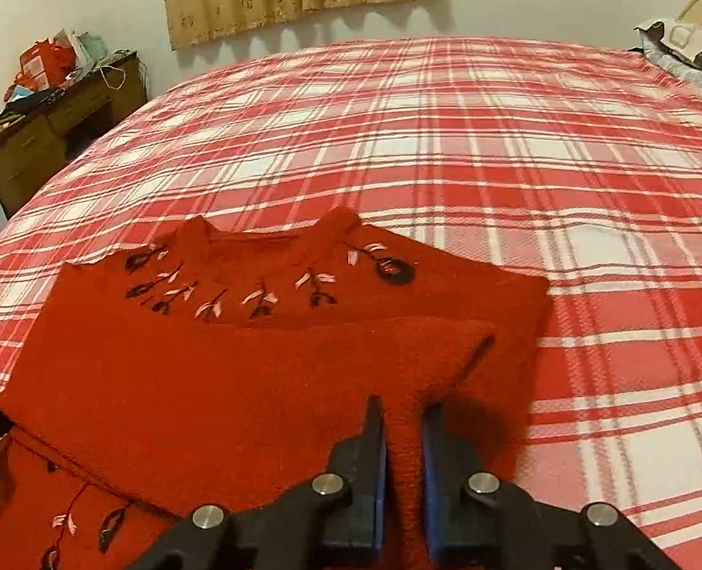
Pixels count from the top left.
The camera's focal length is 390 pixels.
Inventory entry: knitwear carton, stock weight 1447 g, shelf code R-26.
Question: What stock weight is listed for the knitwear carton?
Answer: 1447 g

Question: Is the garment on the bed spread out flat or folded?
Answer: It is partly folded, with a section laid over the front below the neckline.

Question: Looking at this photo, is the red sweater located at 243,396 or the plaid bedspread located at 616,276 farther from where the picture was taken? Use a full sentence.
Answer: Between the red sweater located at 243,396 and the plaid bedspread located at 616,276, the one lying at greater depth is the plaid bedspread.

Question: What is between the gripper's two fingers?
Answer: A bunched piece of red fabric from the garment is between them.

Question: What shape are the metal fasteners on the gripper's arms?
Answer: They are round, like small discs.

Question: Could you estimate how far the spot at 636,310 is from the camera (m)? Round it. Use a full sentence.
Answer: The image puts the spot at 636,310 at a depth of 0.20 metres.

